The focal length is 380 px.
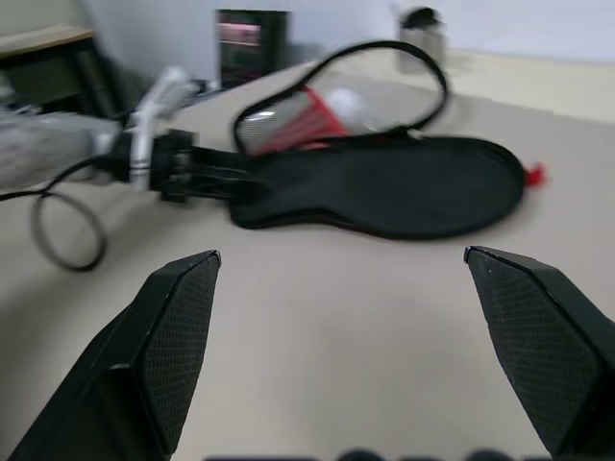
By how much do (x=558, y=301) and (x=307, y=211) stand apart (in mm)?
275

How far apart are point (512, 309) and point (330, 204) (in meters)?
0.260

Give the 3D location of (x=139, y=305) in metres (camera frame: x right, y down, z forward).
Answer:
(-0.030, 0.014, 0.070)

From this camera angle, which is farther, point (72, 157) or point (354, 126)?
point (354, 126)

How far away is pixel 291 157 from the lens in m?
0.416

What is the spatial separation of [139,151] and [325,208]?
0.557ft

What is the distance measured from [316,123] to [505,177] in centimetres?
21.9

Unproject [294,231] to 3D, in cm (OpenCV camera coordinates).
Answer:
(-0.7, 0.2, 33.5)

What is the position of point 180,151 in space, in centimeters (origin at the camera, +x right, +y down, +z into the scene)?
(-11.2, -7.2, 34.7)

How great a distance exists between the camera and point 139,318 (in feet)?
0.219

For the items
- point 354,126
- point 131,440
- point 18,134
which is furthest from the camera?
point 354,126

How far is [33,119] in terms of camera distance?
0.299 m

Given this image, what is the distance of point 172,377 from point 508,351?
0.234 feet

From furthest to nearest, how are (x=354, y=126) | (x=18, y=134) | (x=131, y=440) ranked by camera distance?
(x=354, y=126) > (x=18, y=134) > (x=131, y=440)

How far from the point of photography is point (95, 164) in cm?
33.7

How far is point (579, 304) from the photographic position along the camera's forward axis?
69 mm

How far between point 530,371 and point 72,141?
35.9 centimetres

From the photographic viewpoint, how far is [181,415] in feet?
0.246

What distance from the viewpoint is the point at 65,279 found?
32.5 cm

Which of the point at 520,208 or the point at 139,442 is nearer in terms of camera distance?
the point at 139,442

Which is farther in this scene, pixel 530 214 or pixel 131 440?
pixel 530 214

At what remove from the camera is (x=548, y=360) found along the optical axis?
0.228 ft

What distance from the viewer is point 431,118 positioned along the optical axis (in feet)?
1.416
